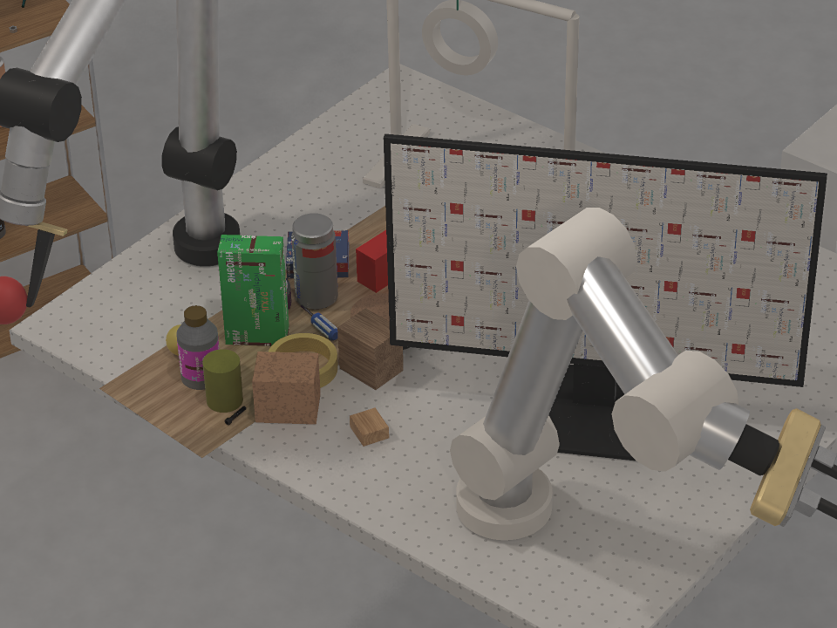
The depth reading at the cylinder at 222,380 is 3.14 meters.
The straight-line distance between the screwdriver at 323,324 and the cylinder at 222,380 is 0.21 meters.
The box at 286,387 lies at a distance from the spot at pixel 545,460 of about 0.38 meters.
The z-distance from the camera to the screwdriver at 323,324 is 3.29 meters.
